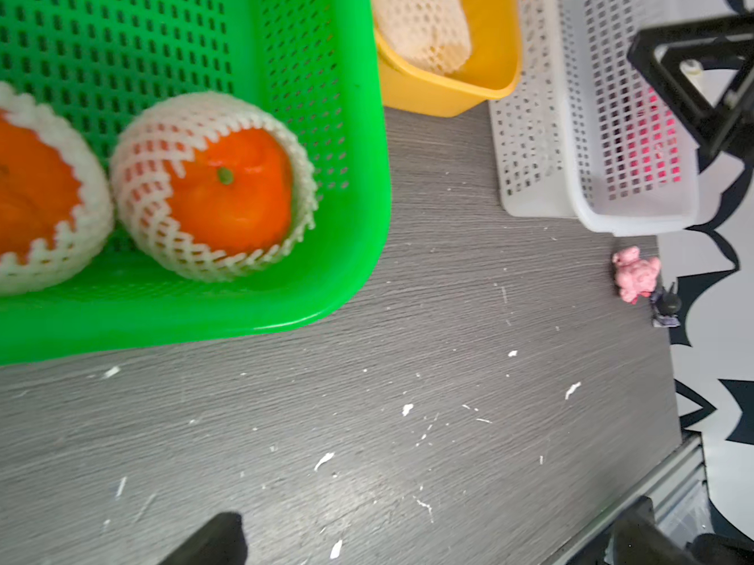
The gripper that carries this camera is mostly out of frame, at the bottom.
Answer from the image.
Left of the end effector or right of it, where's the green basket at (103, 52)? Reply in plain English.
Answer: Relative to the end effector, the green basket at (103, 52) falls on the left.
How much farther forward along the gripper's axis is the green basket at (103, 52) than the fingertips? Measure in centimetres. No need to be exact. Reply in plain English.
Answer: Looking down the gripper's axis, the fingertips are behind the green basket at (103, 52) by 18 centimetres.
